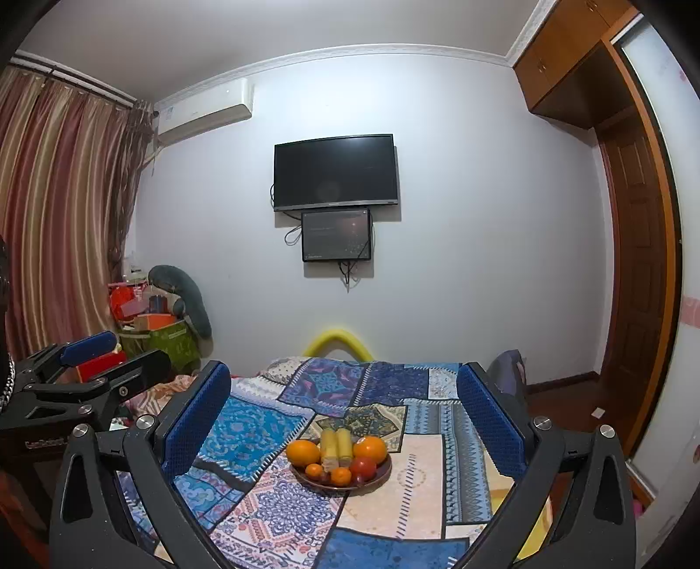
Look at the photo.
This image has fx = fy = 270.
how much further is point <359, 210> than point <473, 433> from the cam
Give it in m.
0.93 metres, approximately.
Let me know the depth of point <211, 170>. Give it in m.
1.60 metres, roughly.
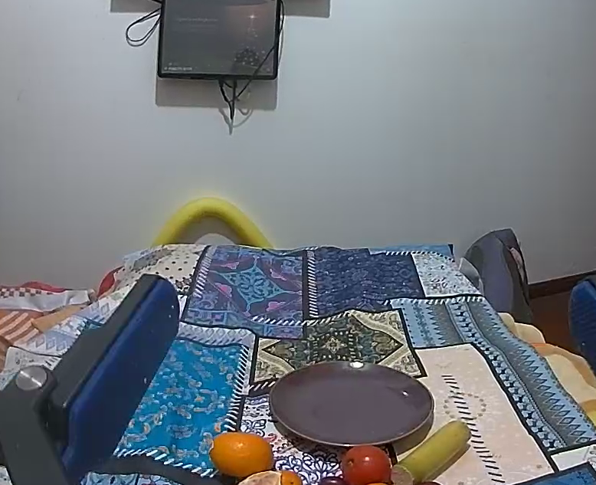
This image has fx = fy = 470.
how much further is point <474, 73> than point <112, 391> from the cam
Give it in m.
1.50 metres, approximately.
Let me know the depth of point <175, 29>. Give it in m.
1.33 metres, roughly.
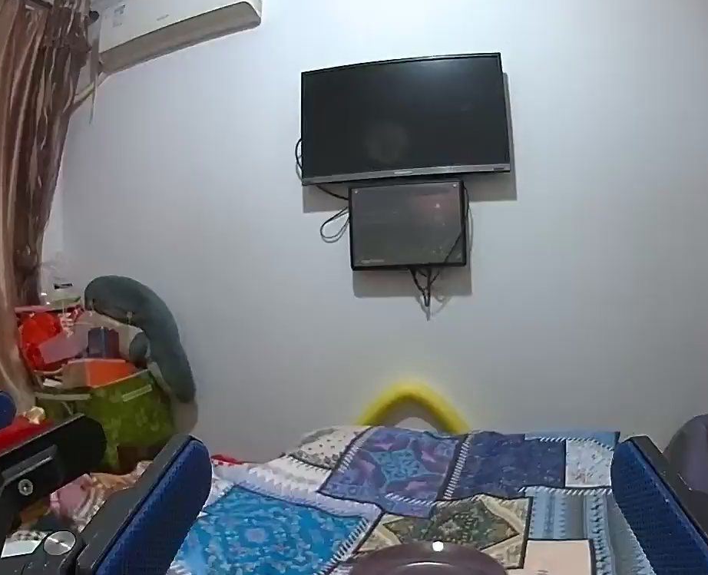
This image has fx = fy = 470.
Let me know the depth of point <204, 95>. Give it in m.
1.81 metres, roughly.
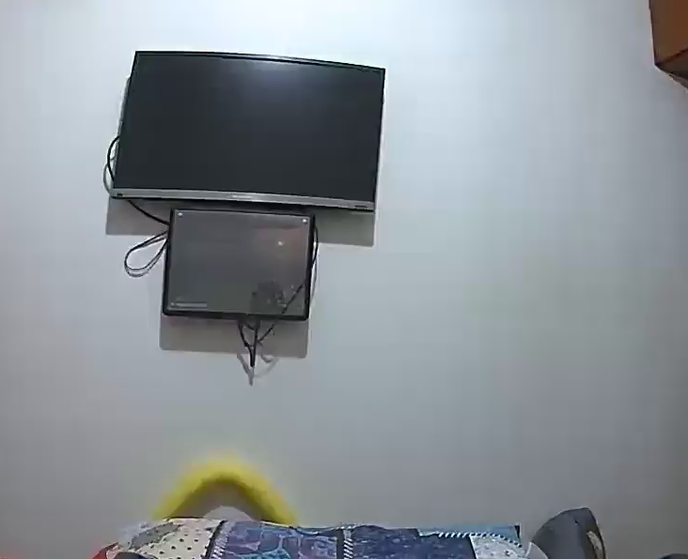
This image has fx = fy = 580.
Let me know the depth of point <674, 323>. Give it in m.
1.82 metres, roughly.
